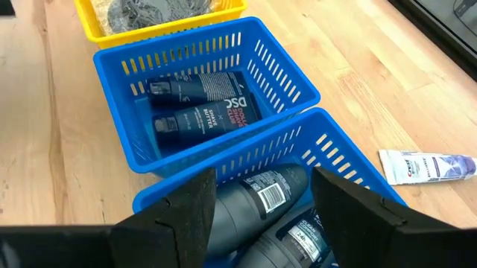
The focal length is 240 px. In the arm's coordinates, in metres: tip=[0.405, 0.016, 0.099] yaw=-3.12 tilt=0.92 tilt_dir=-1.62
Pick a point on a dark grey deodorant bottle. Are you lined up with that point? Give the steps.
Dark grey deodorant bottle: at (256, 199)
Going straight down, the gripper lands at: (247, 212)
Gap right in the picture: about 0.006 m
Gap up in the picture: about 0.009 m
Picture right, in the arm's axes = (cos(yaw), sin(yaw)) = (cos(-3.12), sin(-3.12)) = (-1.000, -0.022)
Picture up, in the arm's axes = (-sin(yaw), cos(yaw)) = (0.022, -1.000)
Move = gap right * picture right + gap up * picture up = 0.006 * (-1.000, -0.022) + 0.009 * (0.022, -1.000) = (-0.006, -0.009) m
Goal = tip + move = (0.405, 0.016) + (-0.006, -0.009) = (0.399, 0.007) m
Length of the move = sqrt((-0.006)^2 + (-0.009)^2) = 0.011 m
Lined up (within 0.02 m)? 0.011 < 0.02, so yes
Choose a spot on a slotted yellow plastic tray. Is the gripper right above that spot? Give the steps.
Slotted yellow plastic tray: at (186, 23)
Going straight down, the gripper lands at: (247, 212)
Gap right in the picture: about -0.056 m
Gap up in the picture: about 0.162 m
Picture right, in the arm's axes = (cos(yaw), sin(yaw)) = (cos(-3.12), sin(-3.12)) = (-1.000, -0.022)
Picture up, in the arm's axes = (-sin(yaw), cos(yaw)) = (0.022, -1.000)
Move = gap right * picture right + gap up * picture up = -0.056 * (-1.000, -0.022) + 0.162 * (0.022, -1.000) = (0.060, -0.161) m
Goal = tip + move = (0.405, 0.016) + (0.060, -0.161) = (0.465, -0.145) m
Length of the move = sqrt(0.060^2 + (-0.161)^2) = 0.172 m
Lined up (within 0.02 m)? 0.172 >= 0.02, so no
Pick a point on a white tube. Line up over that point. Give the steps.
White tube: at (411, 167)
Going straight down, the gripper lands at: (247, 212)
Gap right in the picture: about 0.164 m
Gap up in the picture: about 0.053 m
Picture right, in the arm's axes = (cos(yaw), sin(yaw)) = (cos(-3.12), sin(-3.12)) = (-1.000, -0.022)
Picture up, in the arm's axes = (-sin(yaw), cos(yaw)) = (0.022, -1.000)
Move = gap right * picture right + gap up * picture up = 0.164 * (-1.000, -0.022) + 0.053 * (0.022, -1.000) = (-0.163, -0.057) m
Goal = tip + move = (0.405, 0.016) + (-0.163, -0.057) = (0.242, -0.041) m
Length of the move = sqrt((-0.163)^2 + (-0.057)^2) = 0.173 m
Lined up before the move (within 0.02 m)? 0.173 >= 0.02, so no
